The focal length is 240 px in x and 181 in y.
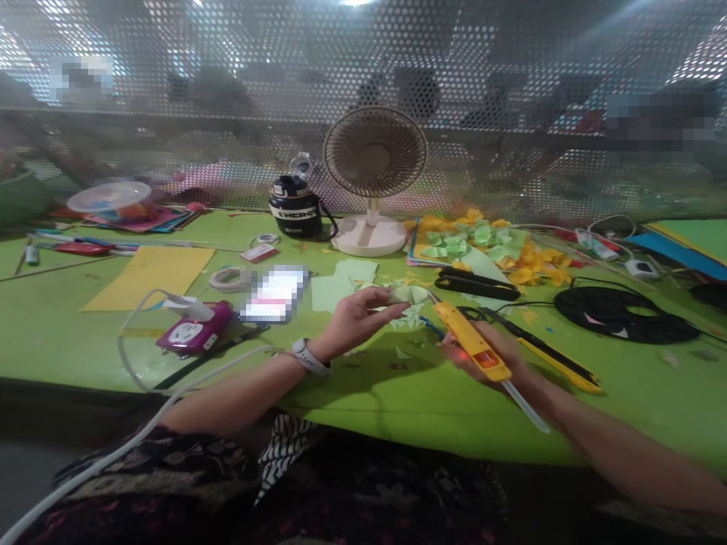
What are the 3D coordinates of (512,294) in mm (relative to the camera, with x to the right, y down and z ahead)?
(287, 57, 442)

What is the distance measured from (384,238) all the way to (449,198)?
38.4 centimetres

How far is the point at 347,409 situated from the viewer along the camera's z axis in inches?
11.34

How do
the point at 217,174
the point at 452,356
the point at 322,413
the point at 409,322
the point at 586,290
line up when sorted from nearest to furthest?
1. the point at 452,356
2. the point at 322,413
3. the point at 409,322
4. the point at 586,290
5. the point at 217,174

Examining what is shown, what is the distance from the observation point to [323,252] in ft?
1.851

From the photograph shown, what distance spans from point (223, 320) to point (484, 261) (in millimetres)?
515

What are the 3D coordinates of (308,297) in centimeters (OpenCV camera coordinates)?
(-10.3, 6.2, 45.1)

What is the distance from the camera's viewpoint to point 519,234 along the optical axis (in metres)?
0.556

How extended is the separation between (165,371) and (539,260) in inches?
28.68

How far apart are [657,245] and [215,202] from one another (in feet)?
3.832

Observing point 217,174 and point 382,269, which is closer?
point 382,269

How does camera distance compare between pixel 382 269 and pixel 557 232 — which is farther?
pixel 557 232

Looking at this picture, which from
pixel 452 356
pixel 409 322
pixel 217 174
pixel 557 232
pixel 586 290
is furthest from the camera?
pixel 217 174

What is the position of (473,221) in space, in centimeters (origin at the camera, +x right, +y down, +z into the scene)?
(29.0, -17.9, 61.4)

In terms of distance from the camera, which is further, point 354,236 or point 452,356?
point 354,236

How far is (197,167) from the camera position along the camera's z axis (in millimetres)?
909

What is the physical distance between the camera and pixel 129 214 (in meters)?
0.626

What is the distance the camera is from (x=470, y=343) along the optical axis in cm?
21.9

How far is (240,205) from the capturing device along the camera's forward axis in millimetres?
725

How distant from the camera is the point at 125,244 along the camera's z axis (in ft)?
1.888

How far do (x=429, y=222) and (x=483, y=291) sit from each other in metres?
0.285

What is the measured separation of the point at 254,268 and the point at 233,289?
7.0cm

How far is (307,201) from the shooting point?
54.1cm
